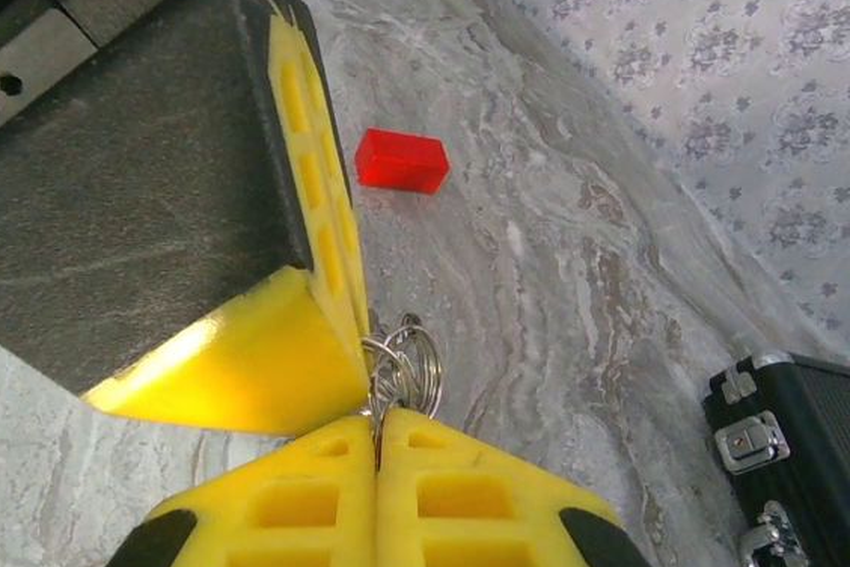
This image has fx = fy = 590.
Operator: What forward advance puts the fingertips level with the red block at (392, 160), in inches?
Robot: about 12.4 inches
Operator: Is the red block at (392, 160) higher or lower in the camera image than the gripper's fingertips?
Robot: higher
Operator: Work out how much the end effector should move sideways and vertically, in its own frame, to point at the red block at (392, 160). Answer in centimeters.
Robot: right by 1.6 centimeters; down by 6.3 centimeters
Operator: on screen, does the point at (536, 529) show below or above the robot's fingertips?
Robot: below
